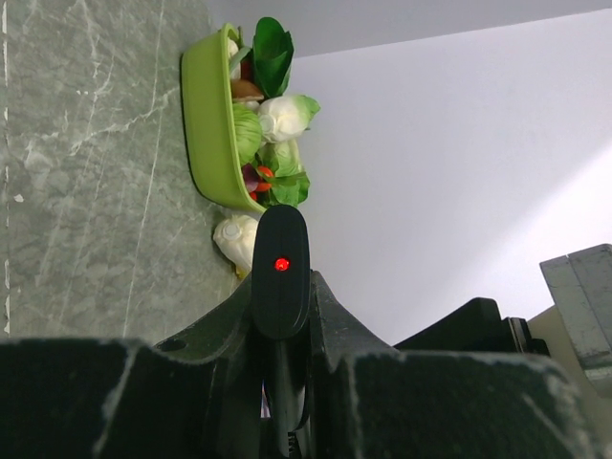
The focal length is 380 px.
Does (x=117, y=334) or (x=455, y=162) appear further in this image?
(x=455, y=162)

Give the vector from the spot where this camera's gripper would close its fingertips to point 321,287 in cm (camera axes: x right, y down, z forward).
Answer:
(1.1, 0.0, -2.8)

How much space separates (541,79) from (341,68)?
45.1 cm

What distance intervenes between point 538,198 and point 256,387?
2.902ft

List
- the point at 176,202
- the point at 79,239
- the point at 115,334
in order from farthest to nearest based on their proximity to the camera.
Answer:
1. the point at 176,202
2. the point at 115,334
3. the point at 79,239

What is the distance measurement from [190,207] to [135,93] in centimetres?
16.9

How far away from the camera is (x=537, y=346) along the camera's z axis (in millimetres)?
166

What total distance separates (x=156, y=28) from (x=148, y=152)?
18.3 centimetres

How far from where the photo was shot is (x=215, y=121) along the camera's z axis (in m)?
0.509

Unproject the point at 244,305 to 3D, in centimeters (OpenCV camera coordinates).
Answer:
(-1.6, 2.0, 10.2)

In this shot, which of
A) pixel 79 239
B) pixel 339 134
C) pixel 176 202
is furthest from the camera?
pixel 339 134

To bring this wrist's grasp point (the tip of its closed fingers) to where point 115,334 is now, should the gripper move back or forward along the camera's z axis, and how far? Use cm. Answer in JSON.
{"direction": "forward", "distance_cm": 18.2}

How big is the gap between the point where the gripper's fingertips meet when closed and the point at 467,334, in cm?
9.2

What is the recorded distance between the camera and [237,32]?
1.904ft

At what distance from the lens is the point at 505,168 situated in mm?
819

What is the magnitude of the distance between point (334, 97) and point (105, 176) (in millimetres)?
659

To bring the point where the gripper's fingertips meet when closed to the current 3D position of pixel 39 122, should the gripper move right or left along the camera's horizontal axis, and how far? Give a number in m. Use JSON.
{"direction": "left", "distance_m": 0.190}

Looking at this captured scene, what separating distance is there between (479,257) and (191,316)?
0.617m

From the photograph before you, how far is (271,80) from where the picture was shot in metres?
0.629

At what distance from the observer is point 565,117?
32.11 inches

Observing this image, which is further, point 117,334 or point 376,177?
point 376,177

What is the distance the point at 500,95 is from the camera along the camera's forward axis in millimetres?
839

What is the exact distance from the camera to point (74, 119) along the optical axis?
31.0cm

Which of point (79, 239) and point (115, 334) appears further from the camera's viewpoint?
point (115, 334)

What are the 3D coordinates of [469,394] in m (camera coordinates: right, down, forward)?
(0.014, 0.014, 0.032)

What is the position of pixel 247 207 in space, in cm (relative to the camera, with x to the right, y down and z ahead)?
(-9.2, -3.8, 59.9)

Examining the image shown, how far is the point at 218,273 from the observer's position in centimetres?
60.7
